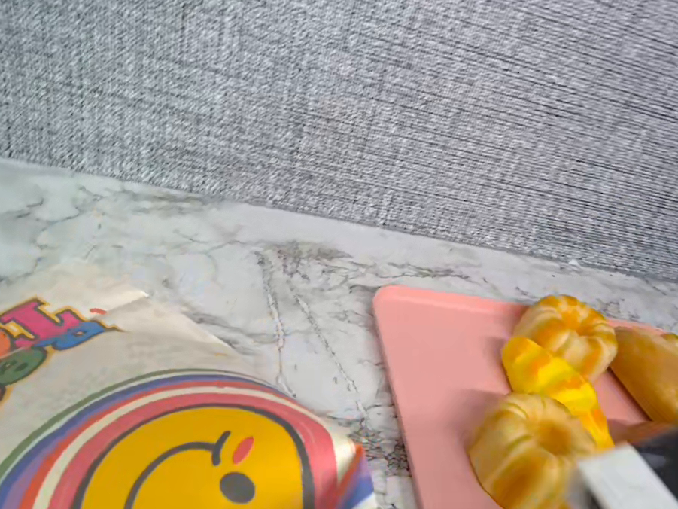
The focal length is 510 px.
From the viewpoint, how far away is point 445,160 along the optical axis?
24.84 inches

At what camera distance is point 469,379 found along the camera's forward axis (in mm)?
454

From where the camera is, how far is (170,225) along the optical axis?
504 millimetres

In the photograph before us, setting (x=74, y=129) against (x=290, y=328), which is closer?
(x=290, y=328)

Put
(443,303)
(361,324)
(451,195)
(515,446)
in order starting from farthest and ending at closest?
1. (451,195)
2. (443,303)
3. (361,324)
4. (515,446)

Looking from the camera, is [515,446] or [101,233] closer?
[515,446]

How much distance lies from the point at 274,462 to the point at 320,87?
0.496m

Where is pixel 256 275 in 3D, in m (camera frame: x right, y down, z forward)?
(-0.080, 0.022, 0.483)

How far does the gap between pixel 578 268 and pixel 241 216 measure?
0.441m

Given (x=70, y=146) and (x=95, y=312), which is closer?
(x=95, y=312)

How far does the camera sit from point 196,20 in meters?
0.515

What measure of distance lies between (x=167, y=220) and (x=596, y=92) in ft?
1.619

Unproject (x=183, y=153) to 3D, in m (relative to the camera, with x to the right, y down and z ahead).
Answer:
(-0.175, -0.102, 0.576)

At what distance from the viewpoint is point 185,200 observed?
54.5cm

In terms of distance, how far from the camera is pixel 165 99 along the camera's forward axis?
0.547 metres

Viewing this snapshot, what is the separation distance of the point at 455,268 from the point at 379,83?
210 millimetres

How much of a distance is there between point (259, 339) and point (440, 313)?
7.65 inches

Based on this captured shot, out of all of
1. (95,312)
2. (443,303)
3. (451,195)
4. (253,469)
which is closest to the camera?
(253,469)

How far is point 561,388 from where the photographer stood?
1.402ft

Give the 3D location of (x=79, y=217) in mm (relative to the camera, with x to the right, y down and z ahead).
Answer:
(-247, -30, 473)

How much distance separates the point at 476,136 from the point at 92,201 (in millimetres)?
429

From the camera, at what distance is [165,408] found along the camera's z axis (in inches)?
5.25

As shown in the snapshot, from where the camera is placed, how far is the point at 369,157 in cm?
61.5
